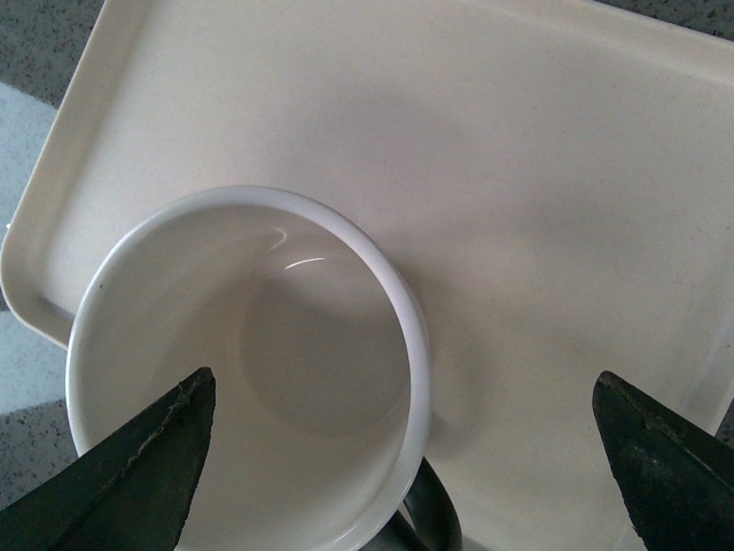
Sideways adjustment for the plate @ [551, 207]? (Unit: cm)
Close to 6.5 cm right.
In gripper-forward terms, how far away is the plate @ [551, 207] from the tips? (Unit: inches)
Approx. 3.8 in.
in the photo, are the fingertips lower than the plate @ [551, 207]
Yes.
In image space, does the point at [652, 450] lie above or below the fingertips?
The point at [652, 450] appears below the fingertips in the photo.
